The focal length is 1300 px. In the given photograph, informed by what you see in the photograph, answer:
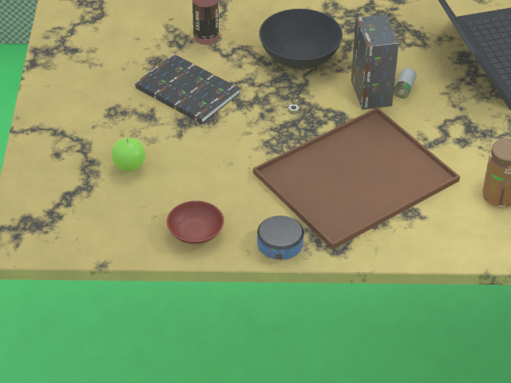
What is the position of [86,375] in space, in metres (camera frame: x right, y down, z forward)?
(-0.419, 0.456, 3.212)

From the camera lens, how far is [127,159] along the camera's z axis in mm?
2464

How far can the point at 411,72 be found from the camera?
2.68 metres

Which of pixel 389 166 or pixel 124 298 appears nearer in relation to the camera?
pixel 389 166

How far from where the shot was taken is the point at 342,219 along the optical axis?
2413 millimetres

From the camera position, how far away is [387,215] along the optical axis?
240.6 centimetres

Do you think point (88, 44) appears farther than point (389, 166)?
Yes

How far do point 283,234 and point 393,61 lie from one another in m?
0.46

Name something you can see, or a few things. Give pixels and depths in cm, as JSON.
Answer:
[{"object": "box", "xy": [374, 61], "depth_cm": 255.6}, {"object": "battery", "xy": [405, 83], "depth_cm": 265.0}]

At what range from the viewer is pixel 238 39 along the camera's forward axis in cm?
280.3

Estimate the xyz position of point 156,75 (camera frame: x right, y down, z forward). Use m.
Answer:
(-0.207, -0.241, 2.692)

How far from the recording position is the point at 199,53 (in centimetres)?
276.8

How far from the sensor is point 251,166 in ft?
8.26

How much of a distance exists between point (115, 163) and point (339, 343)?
1.04 metres

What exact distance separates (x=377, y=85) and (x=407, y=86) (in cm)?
8.1

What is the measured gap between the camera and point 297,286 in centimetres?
342.5

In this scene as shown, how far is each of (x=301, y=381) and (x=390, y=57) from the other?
993mm

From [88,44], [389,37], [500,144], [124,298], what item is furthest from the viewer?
[124,298]
